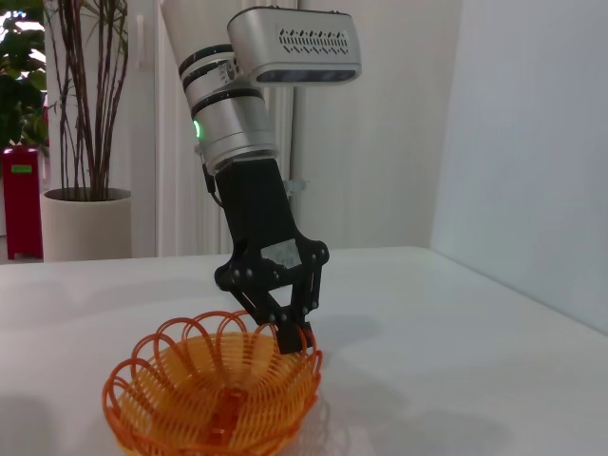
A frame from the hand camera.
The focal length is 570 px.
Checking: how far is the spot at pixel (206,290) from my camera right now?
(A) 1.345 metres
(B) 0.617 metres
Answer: (B) 0.617 metres
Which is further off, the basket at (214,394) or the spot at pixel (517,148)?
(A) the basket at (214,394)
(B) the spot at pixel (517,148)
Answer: (B) the spot at pixel (517,148)
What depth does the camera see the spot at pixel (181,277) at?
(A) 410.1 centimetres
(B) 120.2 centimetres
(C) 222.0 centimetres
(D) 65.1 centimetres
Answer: (D) 65.1 centimetres
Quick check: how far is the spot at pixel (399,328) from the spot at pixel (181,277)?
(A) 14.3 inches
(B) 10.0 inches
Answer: (B) 10.0 inches
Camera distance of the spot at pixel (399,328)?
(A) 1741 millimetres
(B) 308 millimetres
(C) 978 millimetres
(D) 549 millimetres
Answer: (D) 549 millimetres
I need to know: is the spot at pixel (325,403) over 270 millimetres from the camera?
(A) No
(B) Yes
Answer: (B) Yes
